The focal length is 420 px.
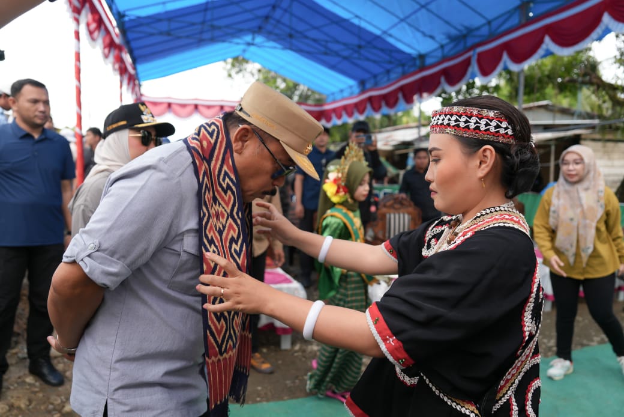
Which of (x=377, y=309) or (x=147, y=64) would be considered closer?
(x=377, y=309)

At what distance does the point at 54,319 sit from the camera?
1.21 m

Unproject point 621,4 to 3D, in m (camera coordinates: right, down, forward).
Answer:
(3.35, -2.20, 4.57)

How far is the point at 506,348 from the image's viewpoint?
3.81 ft

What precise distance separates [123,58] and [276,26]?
386 centimetres

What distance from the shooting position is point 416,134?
14.8 meters

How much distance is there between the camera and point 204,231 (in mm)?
1187

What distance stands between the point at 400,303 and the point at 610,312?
3.30 metres

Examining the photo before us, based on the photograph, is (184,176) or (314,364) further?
(314,364)

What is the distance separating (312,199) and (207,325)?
480cm

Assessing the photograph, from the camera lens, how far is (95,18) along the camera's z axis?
4852mm

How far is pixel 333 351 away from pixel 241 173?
2.20 m

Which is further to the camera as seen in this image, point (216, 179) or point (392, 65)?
point (392, 65)

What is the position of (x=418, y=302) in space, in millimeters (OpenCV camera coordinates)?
(274, 241, 1088)

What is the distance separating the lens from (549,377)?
146 inches

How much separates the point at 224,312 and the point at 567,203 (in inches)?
140

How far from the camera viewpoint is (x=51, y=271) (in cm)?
330

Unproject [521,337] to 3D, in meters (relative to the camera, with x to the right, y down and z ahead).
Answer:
(0.58, 0.36, 1.18)

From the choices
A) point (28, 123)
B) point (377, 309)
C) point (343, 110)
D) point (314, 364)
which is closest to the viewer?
point (377, 309)

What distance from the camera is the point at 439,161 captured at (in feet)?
4.27

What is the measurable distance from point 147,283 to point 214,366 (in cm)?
32

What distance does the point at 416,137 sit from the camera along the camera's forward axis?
13930 millimetres

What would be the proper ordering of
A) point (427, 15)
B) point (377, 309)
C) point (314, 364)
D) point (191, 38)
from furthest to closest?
point (191, 38), point (427, 15), point (314, 364), point (377, 309)
